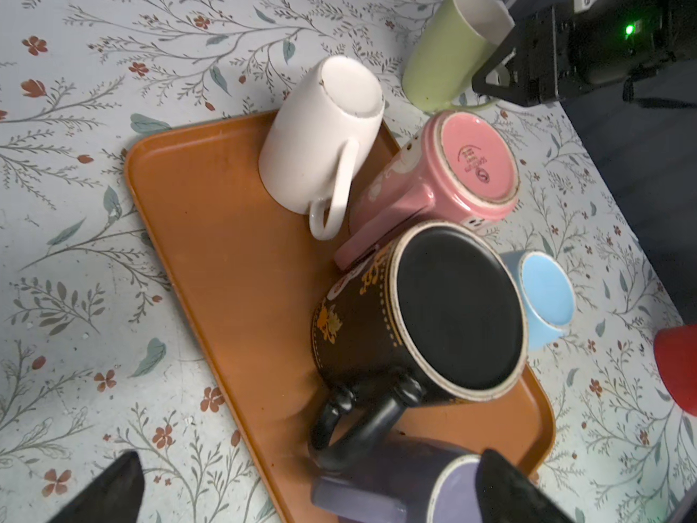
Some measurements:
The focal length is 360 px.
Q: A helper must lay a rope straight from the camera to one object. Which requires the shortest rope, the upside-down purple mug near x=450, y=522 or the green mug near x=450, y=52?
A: the upside-down purple mug
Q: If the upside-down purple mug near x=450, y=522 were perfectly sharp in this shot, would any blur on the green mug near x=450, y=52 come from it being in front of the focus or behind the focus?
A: behind the focus
